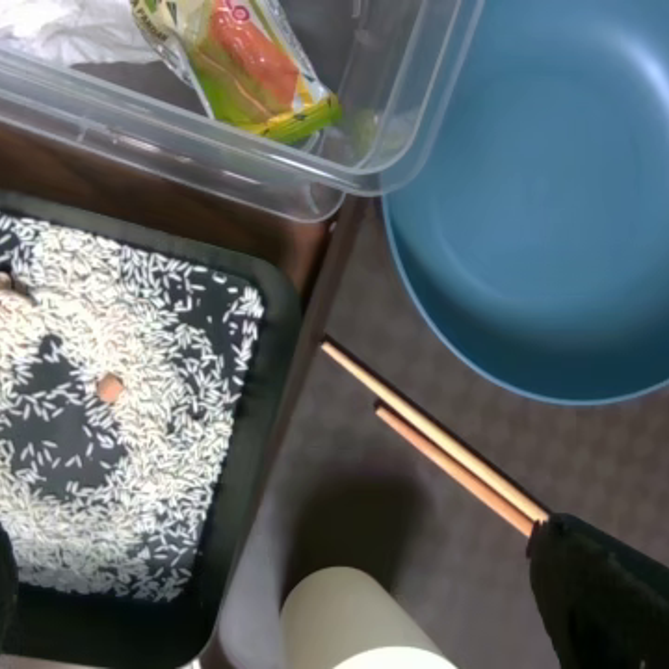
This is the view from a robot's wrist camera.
Should the dark-blue bowl at (591, 216) be moved right or left so that it lands in the horizontal middle of the photo?
a: left b: right
a

Would 58 centimetres of travel straight ahead put the fingertips short of the dark-blue bowl at (591, 216)?
a: Yes b: No
b

